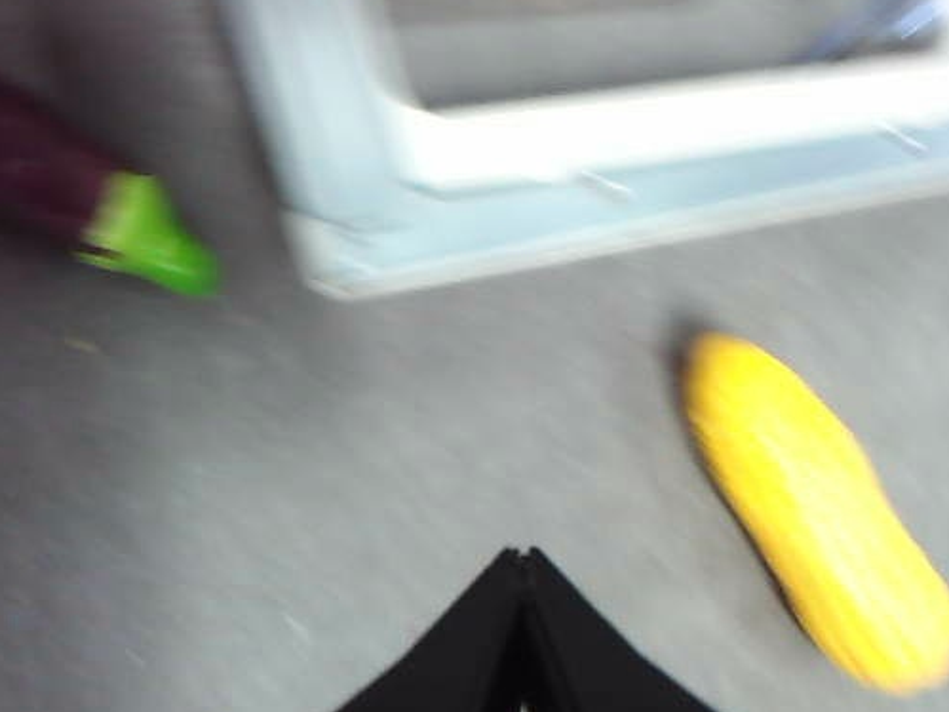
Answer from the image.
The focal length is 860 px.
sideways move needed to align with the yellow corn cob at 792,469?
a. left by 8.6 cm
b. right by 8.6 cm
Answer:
b
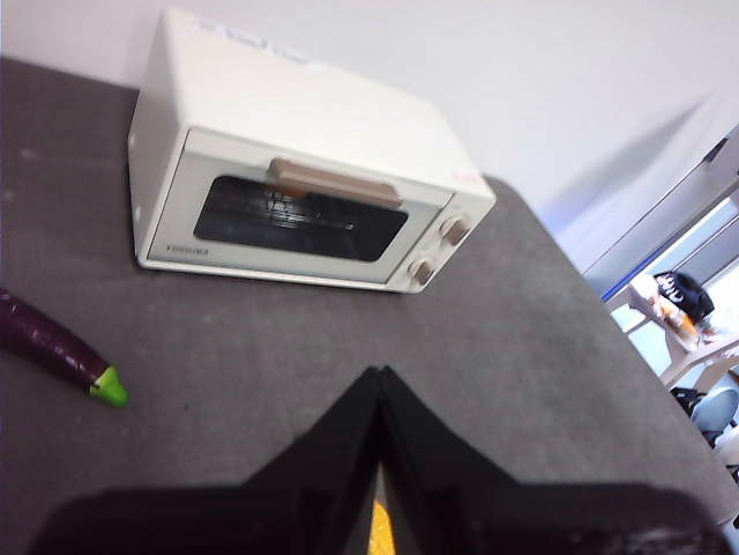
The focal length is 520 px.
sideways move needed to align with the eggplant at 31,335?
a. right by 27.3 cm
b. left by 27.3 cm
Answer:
b
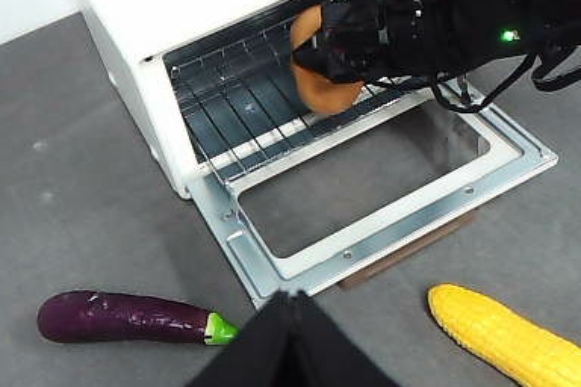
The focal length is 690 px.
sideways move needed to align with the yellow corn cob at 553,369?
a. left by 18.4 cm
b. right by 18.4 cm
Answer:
b
